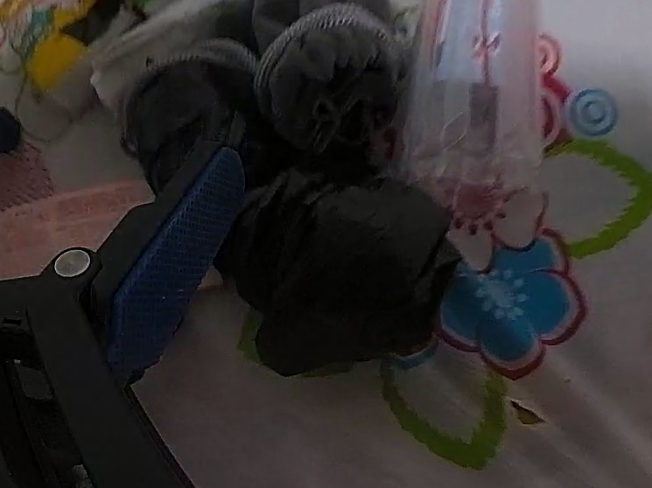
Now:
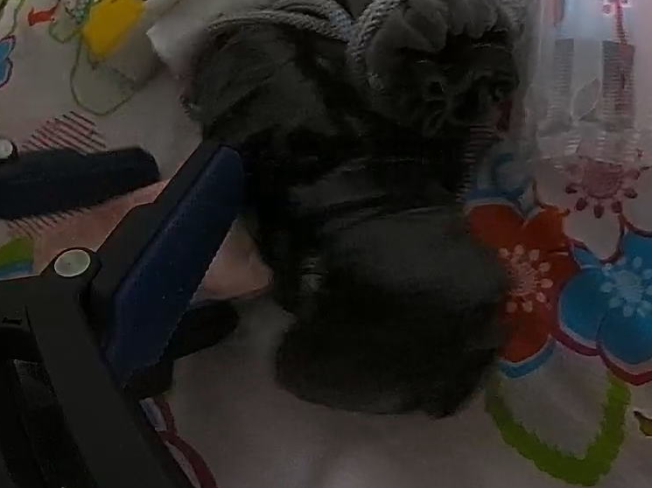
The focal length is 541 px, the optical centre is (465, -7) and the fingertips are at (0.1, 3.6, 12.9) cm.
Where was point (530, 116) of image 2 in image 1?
[408, 144]
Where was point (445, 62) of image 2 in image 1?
[334, 90]
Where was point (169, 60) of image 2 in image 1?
[106, 96]
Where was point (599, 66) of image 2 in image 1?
[466, 103]
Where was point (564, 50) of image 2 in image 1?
[438, 89]
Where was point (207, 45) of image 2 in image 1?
[140, 85]
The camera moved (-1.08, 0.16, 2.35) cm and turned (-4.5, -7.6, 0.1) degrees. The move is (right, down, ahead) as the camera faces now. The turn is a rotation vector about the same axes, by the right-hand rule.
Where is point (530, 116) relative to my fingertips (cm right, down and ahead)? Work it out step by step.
In image 1: (408, 144)
Lens distortion: too large to triangulate
Estimated depth ~ 11.6 cm
Right of the camera = (x - centre x) * depth / focal length = (530 - 465) * 11.6 / 541 = 1.4 cm
Down from the camera = (y - centre y) * depth / focal length = (116 - (-7)) * 11.6 / 541 = 2.6 cm
From the fingertips = (right, down, depth) - fingertips = (1.4, 2.6, 11.6) - (0.1, 3.6, 12.9) = (1.3, -1.0, -1.3) cm
Would closing now pinch that exact spot? maybe
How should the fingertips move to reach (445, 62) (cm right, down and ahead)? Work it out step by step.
In image 1: (334, 90)
Lens distortion: too large to triangulate
Estimated depth ~ 11.5 cm
Right of the camera = (x - centre x) * depth / focal length = (445 - 465) * 11.5 / 541 = -0.4 cm
Down from the camera = (y - centre y) * depth / focal length = (62 - (-7)) * 11.5 / 541 = 1.5 cm
From the fingertips = (right, down, depth) - fingertips = (-0.4, 1.5, 11.5) - (0.1, 3.6, 12.9) = (-0.5, -2.1, -1.4) cm
Would closing now pinch that exact spot? no
